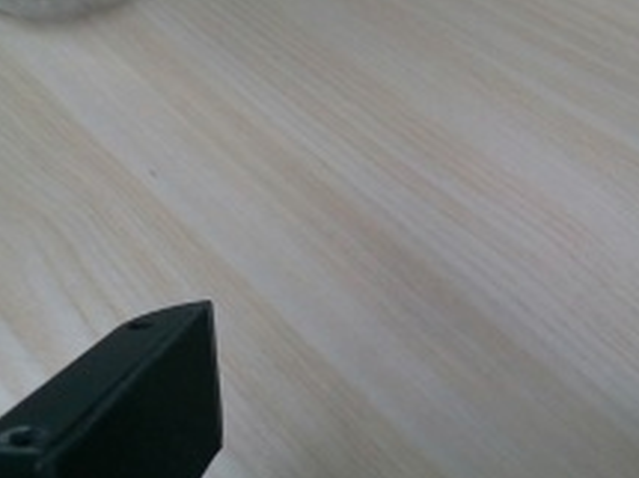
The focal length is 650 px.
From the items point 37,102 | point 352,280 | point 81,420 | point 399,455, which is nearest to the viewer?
point 81,420

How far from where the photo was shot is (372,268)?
135mm

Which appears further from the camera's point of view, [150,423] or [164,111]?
[164,111]

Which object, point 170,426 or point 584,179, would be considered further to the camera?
point 584,179

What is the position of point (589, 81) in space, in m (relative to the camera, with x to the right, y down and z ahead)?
(0.065, -0.038, 0.150)

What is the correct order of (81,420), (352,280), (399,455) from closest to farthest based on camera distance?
1. (81,420)
2. (399,455)
3. (352,280)

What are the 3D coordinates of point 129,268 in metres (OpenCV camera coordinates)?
(-0.039, 0.007, 0.146)

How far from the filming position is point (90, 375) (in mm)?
72

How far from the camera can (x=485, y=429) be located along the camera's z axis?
113 mm

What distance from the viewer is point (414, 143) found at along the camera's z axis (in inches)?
5.90

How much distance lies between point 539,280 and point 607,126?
44 millimetres

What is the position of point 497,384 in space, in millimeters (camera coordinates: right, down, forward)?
(34, 28, 117)

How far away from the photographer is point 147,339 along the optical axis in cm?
7.9

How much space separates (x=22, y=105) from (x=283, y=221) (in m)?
0.078

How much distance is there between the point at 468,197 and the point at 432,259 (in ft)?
0.057

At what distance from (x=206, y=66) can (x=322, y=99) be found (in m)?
0.033

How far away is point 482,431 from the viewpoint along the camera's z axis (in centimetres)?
11.3

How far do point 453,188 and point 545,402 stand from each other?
52 mm

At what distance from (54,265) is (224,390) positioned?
4.9 cm

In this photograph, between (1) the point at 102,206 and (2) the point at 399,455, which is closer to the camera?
(2) the point at 399,455

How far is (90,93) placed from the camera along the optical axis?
0.176 metres

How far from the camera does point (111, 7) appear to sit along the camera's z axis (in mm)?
193

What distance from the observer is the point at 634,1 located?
16.1cm
